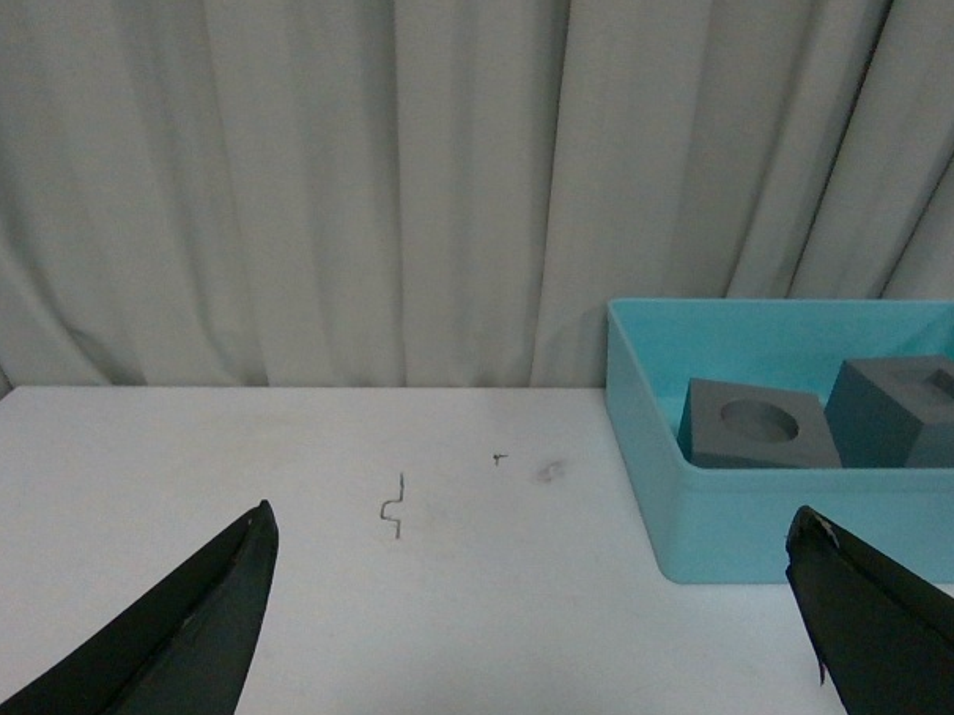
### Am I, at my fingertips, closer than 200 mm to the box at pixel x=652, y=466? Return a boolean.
false

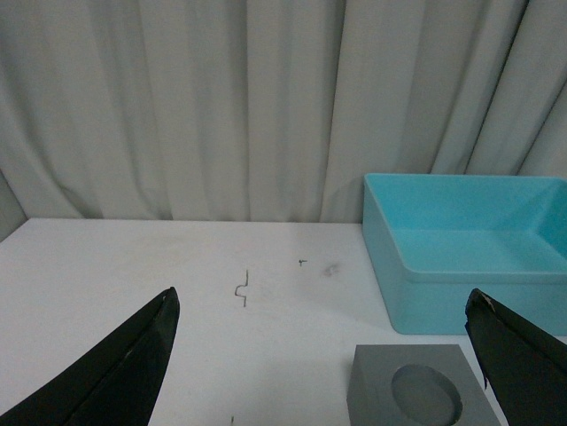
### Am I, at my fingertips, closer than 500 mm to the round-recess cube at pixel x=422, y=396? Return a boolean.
true

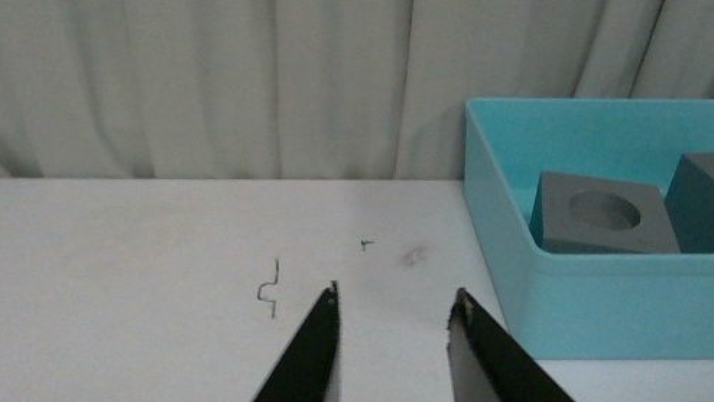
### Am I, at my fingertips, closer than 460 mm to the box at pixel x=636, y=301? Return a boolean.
true

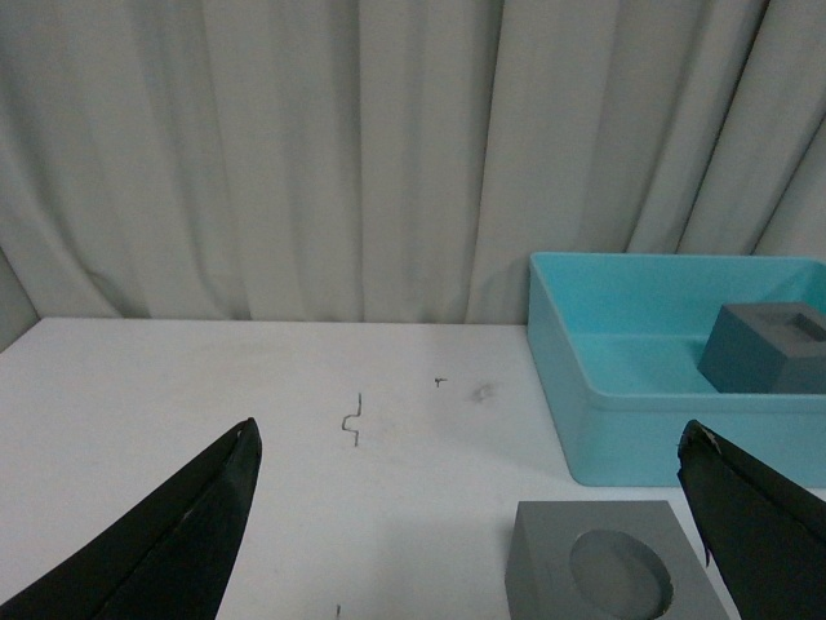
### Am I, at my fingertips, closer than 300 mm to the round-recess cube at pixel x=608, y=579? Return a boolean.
true

